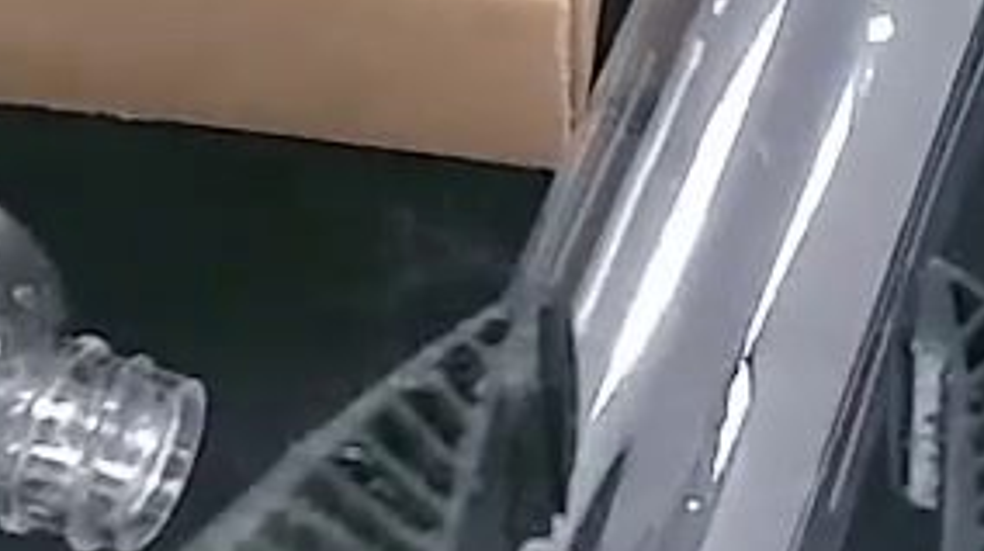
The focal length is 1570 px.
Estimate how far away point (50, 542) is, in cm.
17.4
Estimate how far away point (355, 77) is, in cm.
16.6
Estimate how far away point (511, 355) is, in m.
0.123
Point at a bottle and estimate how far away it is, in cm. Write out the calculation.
Position in the image: (753, 195)
Edges: (597, 99), (943, 213)
Size in pixels = √((943 − 597)² + (213 − 99)²) = 364 px
Real size ≈ 3.8 cm
Depth = focal length × real size ÷ size in pixels = 1570 × 3.8 ÷ 364 = 16.4 cm
